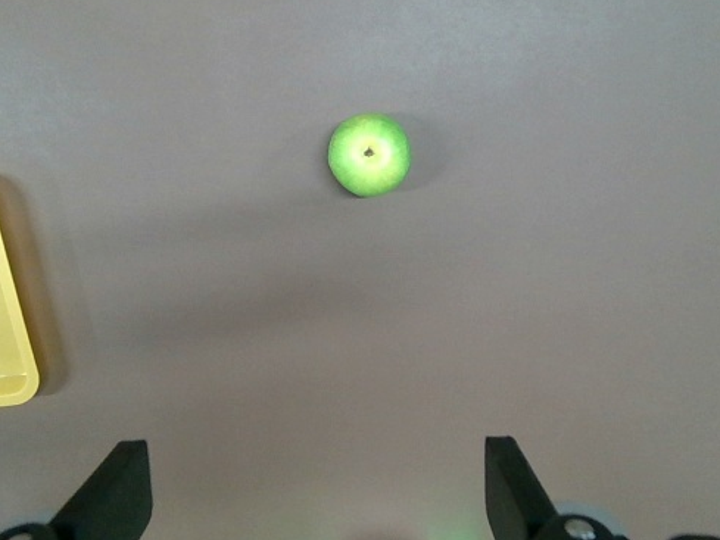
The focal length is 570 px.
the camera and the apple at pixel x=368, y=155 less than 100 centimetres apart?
Yep.
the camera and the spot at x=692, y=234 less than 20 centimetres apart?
Nope.
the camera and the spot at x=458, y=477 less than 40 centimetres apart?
Nope.
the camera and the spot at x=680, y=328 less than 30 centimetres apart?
Nope.
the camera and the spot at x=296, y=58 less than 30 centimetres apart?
Nope.
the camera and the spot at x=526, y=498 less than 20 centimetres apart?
Yep.
